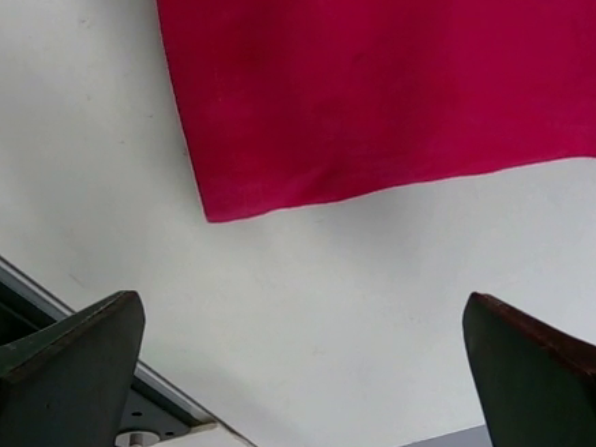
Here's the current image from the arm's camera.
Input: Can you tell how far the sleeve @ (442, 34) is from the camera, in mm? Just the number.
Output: 157
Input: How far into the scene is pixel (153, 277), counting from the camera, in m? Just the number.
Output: 0.229
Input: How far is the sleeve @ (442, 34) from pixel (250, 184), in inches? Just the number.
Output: 3.2
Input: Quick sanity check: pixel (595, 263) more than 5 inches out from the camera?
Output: Yes
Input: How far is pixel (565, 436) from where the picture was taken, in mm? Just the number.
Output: 89
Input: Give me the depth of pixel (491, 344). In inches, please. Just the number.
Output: 4.8
